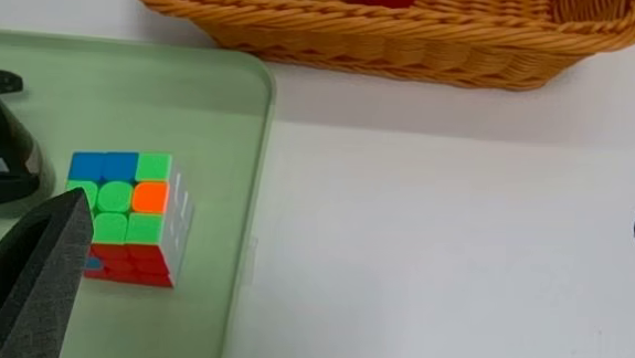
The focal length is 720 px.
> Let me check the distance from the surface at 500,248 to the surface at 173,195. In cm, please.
19.2cm
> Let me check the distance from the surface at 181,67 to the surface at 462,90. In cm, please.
18.9cm
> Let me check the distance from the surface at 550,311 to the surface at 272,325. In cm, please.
15.8cm
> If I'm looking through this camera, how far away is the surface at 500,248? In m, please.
0.424m
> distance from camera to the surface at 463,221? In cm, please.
43.3cm
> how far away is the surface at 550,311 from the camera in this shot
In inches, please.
15.9in
